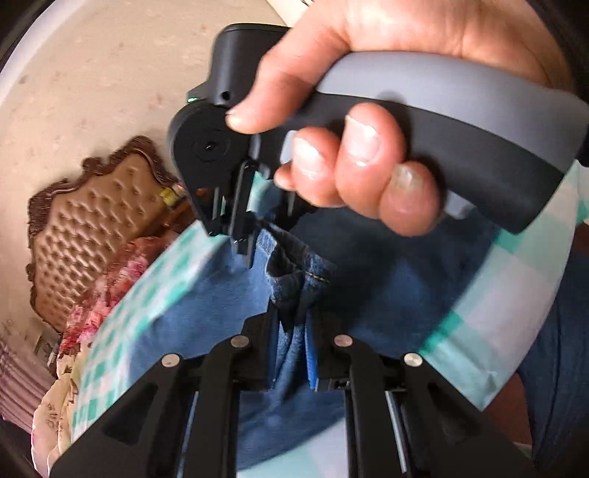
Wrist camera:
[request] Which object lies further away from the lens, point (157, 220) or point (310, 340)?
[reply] I'd go with point (157, 220).
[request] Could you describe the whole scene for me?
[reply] Dark blue fabric is spread over a green-and-white checked cover on a bed, and black gripper jaws are pinching part of it. A person's hand holds a black and grey tool at the upper right. Behind them are a tufted headboard with a carved wooden frame, some floral fabric and a plain pale wall.
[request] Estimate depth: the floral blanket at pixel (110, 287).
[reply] Roughly 82.1 cm.
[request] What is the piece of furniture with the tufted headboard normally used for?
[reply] Sleeping or resting
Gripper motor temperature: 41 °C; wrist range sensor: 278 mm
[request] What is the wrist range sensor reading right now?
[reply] 278 mm
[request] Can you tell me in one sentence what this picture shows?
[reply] Black gripper jaws pinch a piece of dark blue fabric lying on a checked bed cover, while a hand holds another black and grey device that also reaches toward the fabric.
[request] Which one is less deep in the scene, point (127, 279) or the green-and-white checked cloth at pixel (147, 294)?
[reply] That's the green-and-white checked cloth at pixel (147, 294).
